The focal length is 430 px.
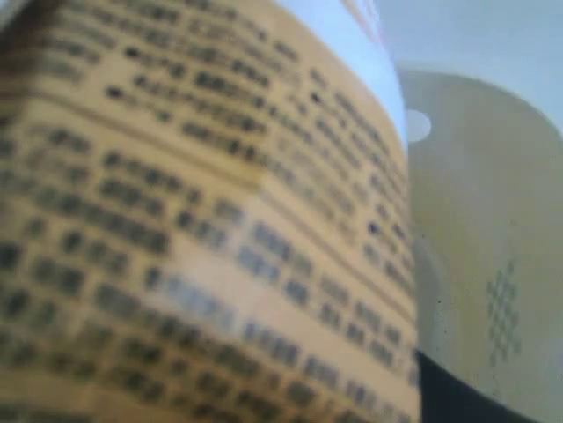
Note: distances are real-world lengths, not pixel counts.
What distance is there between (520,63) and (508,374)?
0.146 m

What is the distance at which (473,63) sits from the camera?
0.697 feet

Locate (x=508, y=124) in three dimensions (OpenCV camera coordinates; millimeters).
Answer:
(107, -32, 205)

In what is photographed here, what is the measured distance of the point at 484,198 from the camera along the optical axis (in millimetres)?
227

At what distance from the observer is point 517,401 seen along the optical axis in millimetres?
181

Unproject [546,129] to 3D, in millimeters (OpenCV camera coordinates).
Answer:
(113, -27, 186)

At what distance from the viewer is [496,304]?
0.215m

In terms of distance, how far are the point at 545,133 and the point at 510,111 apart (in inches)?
0.85

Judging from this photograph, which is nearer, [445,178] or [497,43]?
[497,43]

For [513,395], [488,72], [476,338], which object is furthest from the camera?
[476,338]

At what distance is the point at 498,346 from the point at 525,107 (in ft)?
0.366

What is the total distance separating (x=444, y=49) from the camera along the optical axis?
8.35 inches

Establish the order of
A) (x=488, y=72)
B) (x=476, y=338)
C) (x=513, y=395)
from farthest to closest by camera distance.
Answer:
(x=476, y=338), (x=488, y=72), (x=513, y=395)

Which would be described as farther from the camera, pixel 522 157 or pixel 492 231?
pixel 492 231

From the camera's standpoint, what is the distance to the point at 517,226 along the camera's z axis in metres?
0.202

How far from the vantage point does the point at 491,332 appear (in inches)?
8.51

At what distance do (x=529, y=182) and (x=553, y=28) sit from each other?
0.237ft

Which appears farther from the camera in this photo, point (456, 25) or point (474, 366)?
point (474, 366)

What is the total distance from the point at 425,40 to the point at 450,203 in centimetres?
9.3

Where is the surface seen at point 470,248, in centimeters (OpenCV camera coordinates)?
(10.6, 3.0, 24.3)

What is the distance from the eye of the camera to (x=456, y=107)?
0.222 metres

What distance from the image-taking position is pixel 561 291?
6.45 inches

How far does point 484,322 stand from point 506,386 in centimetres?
3.7
